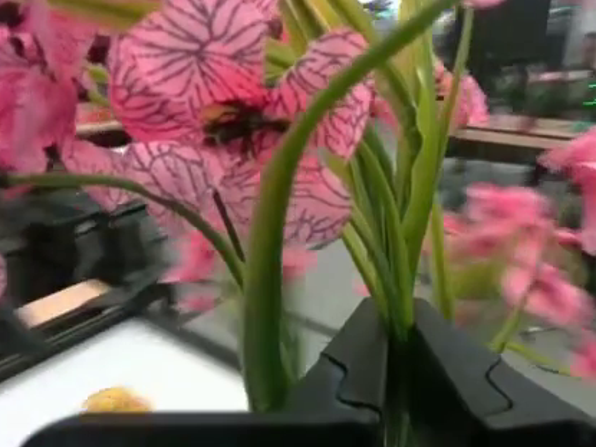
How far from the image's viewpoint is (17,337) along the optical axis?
0.335 meters

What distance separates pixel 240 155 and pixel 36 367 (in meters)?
0.731

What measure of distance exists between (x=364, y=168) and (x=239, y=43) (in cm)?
3.6

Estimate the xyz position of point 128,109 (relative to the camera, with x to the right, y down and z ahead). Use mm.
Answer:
(-32, -22, 95)

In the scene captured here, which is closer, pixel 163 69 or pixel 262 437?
pixel 262 437

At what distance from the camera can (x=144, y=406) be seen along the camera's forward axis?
500mm

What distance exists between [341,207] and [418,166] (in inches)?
0.95

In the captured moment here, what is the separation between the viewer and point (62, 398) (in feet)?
2.068

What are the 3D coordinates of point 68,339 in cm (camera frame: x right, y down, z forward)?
(-34.1, 17.5, 73.6)

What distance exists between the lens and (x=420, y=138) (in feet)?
0.351

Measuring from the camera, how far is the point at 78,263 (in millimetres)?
2230

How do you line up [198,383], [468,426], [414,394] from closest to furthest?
[468,426]
[414,394]
[198,383]

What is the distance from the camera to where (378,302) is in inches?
3.84

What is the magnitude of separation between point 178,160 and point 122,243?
7.952 feet

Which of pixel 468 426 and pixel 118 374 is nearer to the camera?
pixel 468 426

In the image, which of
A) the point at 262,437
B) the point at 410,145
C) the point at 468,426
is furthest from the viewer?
the point at 410,145

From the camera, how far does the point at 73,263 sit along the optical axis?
221.3 centimetres

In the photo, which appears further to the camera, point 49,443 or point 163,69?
point 163,69

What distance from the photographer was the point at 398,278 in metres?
0.100

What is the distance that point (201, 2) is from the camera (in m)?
0.091

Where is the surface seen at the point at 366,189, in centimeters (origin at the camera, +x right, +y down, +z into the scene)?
(1.6, -0.8, 10.3)

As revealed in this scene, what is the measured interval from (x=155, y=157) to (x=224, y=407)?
565 mm

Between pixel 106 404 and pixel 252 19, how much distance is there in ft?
1.559
